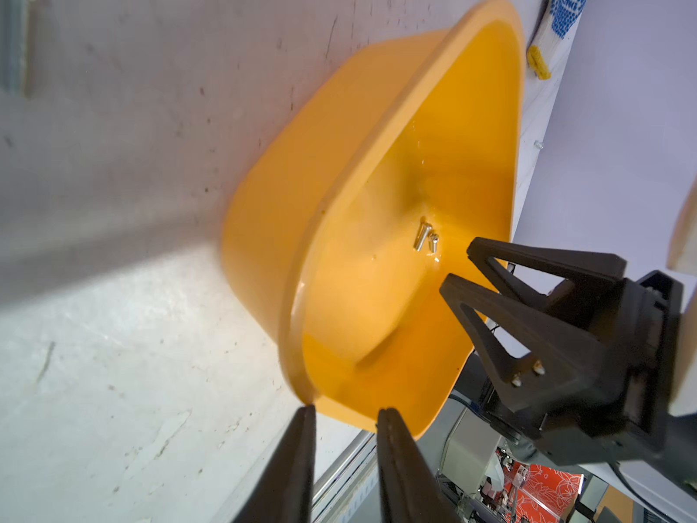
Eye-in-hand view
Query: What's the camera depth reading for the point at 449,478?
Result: 82.0 cm
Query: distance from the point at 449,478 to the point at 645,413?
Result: 87.5 cm
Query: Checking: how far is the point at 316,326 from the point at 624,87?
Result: 57.8 cm
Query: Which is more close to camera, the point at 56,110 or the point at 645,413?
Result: the point at 56,110
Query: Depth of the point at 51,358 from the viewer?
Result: 9.6 cm
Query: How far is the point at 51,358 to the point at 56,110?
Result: 7.1 cm
